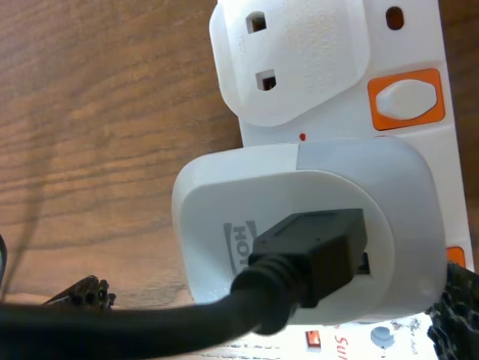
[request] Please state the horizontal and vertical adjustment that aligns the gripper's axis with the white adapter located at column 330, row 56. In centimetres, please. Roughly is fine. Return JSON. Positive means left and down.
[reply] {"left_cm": -2, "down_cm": -6}
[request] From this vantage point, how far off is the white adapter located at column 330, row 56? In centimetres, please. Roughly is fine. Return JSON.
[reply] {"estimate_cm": 10}
